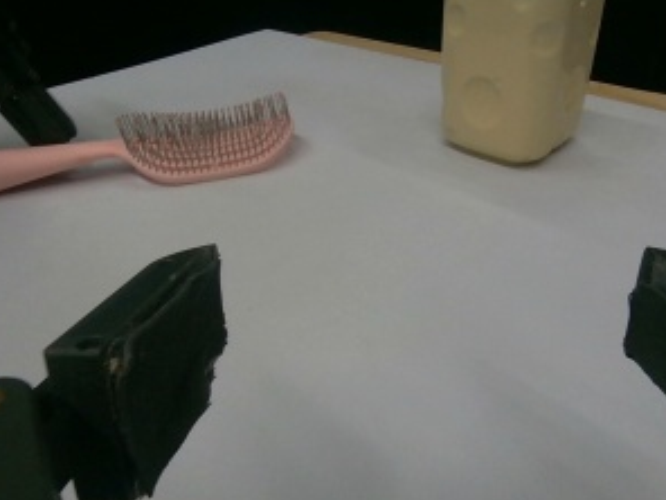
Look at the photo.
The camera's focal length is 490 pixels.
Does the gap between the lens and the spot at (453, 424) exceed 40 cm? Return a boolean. false
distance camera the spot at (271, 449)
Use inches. 7.0 in
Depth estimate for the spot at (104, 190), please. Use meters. 0.348 m
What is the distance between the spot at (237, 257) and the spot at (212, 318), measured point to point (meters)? 0.183 m
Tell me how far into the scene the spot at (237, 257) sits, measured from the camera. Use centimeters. 27.2 cm
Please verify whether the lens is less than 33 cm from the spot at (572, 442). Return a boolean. true
